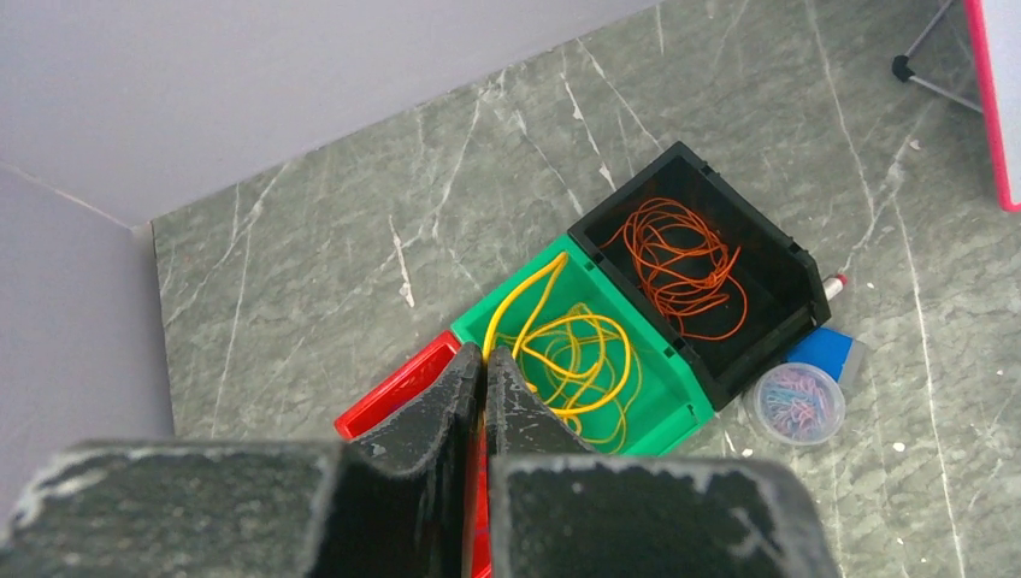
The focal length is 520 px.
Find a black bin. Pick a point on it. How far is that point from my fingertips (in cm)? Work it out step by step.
Where the fingertips would meet: pixel (487, 353), depth ≈ 14.9 cm
Black bin: pixel (774, 271), depth ≈ 41.5 cm
Ahead = object depth - fingertip depth = 41.5 - 14.9 = 26.6 cm
Right of the fingertips ≈ 21.9 cm
Down from the fingertips ≈ -3.4 cm
Straight-line distance = sqrt(ahead^2 + right^2 + down^2) = sqrt(26.6^2 + 21.9^2 + (-3.4)^2) = 34.6 cm
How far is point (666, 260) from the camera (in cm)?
47.1
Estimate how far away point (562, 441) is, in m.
0.08
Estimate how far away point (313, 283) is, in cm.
54.4
